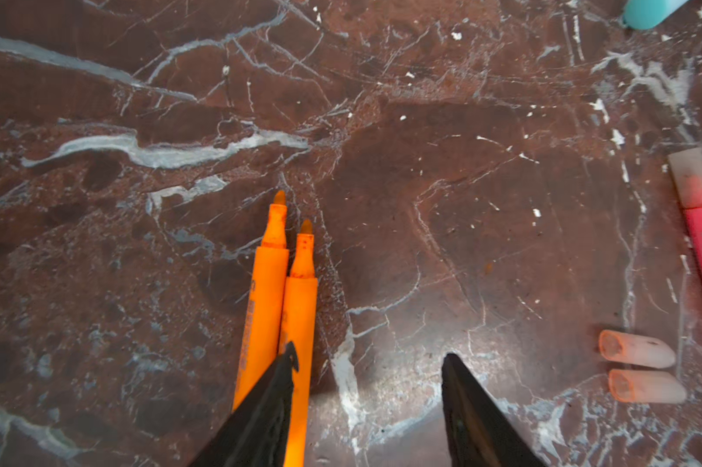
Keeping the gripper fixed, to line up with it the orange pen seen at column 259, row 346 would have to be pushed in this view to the right.
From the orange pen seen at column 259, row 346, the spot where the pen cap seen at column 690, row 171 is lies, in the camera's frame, 26 cm to the right, 8 cm up and 7 cm forward.
